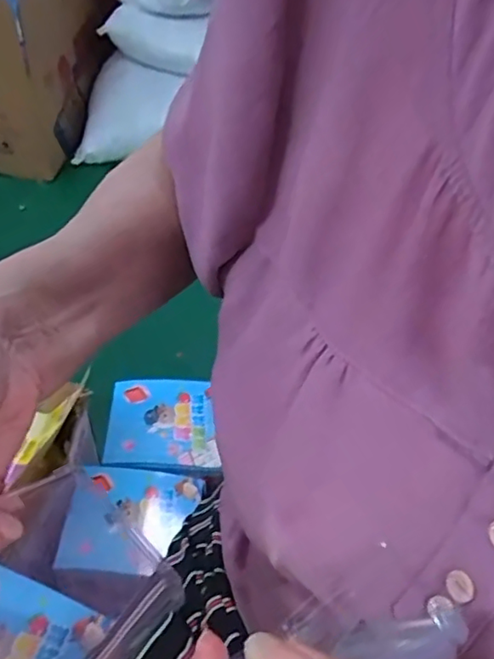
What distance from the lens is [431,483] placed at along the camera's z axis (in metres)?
0.243

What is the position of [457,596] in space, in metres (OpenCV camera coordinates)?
(0.083, 0.107, 0.236)

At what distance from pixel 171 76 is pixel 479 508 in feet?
5.511

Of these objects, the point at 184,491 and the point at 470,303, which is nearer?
the point at 470,303

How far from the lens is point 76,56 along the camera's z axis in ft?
5.493

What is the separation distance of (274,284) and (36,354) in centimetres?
11.2

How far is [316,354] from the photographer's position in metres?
0.252

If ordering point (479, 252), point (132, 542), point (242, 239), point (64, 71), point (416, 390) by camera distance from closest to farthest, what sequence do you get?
point (479, 252) → point (416, 390) → point (242, 239) → point (132, 542) → point (64, 71)

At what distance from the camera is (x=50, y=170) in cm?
170.2

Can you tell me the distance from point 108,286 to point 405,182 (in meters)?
0.155

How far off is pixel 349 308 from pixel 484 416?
0.202 ft

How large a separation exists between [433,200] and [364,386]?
0.236ft

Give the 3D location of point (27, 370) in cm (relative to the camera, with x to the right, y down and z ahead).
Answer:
(-9.7, 1.8, 25.4)

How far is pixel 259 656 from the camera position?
0.478 ft

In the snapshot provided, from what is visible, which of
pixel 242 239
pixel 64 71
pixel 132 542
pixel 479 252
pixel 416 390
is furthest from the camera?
pixel 64 71

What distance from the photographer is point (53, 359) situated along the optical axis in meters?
0.270

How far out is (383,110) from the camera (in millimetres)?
221

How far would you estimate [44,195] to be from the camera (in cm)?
164.5

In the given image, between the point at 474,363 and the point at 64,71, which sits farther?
the point at 64,71

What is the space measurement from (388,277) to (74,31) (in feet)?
5.439

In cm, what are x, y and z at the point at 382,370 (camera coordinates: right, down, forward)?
(5.0, 1.7, 23.6)

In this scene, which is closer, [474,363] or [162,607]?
[474,363]

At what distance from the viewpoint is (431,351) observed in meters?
0.224
